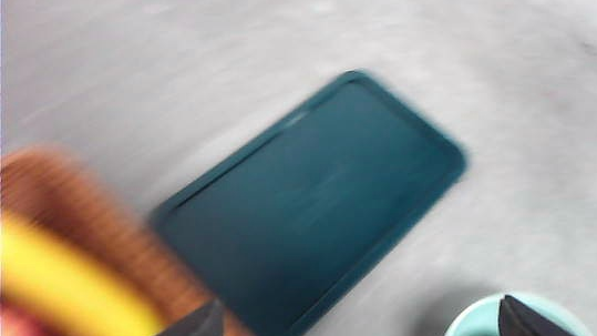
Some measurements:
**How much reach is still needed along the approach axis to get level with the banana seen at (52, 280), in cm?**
About 19.3 cm along the axis.

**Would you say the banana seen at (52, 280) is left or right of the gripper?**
The banana seen at (52, 280)? left.

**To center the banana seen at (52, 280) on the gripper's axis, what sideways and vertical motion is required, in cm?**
Move 21.0 cm left and 10.4 cm down.

